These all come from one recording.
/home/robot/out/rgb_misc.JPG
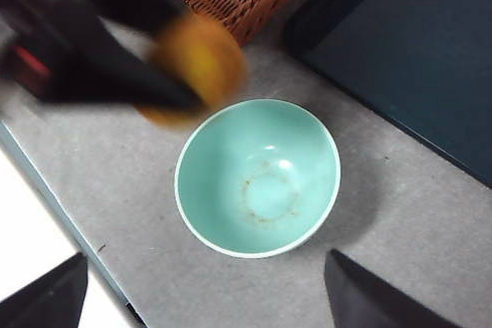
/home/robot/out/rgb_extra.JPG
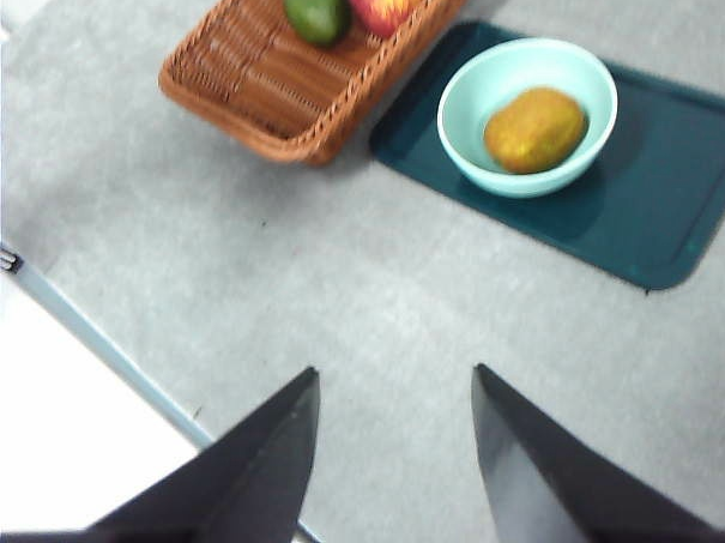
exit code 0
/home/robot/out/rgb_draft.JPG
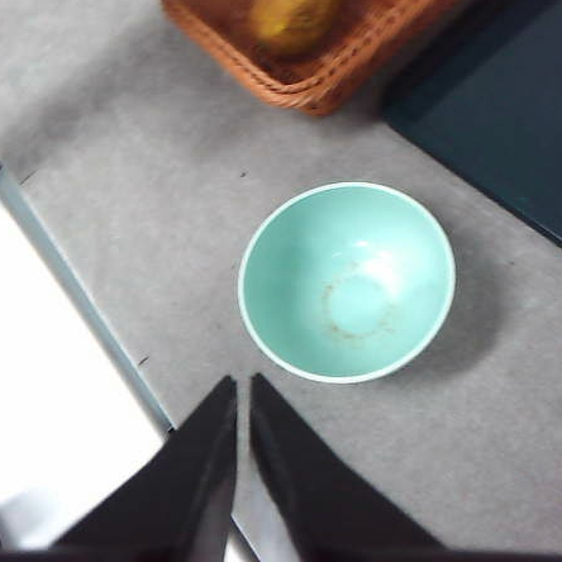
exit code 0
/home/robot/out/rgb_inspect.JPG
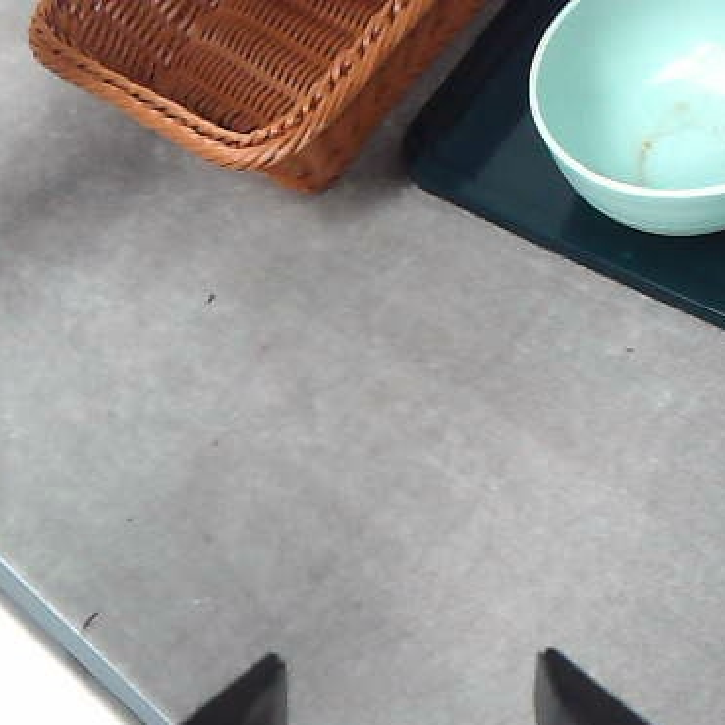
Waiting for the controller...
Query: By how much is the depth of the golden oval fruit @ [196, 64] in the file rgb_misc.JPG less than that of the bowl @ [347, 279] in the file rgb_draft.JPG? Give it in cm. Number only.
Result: 17
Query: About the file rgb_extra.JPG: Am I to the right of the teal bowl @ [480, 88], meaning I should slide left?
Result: Nope
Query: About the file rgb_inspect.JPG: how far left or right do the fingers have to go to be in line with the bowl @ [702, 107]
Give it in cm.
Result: right 13
